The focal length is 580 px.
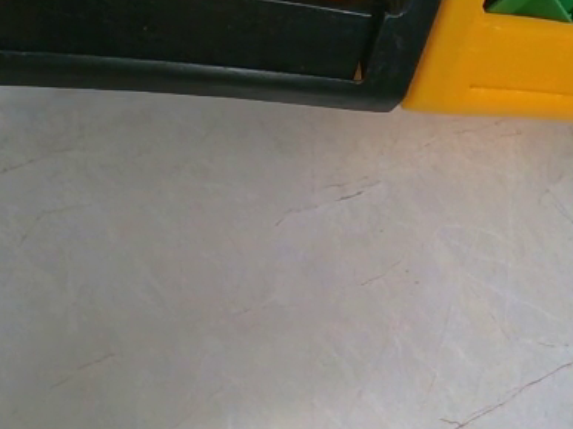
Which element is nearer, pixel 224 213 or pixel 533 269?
pixel 224 213

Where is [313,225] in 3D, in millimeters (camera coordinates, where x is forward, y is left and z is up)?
(180, -8, -4)

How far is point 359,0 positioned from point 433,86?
0.033 metres

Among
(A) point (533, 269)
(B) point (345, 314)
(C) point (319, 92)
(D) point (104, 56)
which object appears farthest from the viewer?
(A) point (533, 269)

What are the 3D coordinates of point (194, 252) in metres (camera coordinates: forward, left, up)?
(0.164, 0.026, -0.011)

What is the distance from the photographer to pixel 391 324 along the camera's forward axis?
18.1 centimetres

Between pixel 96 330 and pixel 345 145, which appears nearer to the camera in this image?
pixel 96 330

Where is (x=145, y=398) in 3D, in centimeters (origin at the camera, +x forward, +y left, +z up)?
(15.0, 3.7, -4.9)

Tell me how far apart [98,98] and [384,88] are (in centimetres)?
8.0

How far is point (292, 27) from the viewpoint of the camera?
0.143m

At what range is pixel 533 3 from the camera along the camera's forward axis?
0.649 ft

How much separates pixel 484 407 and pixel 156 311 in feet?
0.359

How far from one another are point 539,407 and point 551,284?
0.141 ft

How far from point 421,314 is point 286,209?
5.5cm

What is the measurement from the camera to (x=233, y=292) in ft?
0.542

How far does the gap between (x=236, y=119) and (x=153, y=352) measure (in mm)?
74

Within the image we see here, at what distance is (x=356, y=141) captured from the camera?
0.192 metres

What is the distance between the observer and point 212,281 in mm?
164

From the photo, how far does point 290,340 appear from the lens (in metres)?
0.168

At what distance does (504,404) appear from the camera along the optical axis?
0.188 meters

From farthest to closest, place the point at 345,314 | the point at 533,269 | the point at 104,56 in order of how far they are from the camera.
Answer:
the point at 533,269, the point at 345,314, the point at 104,56

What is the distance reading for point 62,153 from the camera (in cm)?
15.8

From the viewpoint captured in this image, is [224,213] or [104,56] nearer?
[104,56]
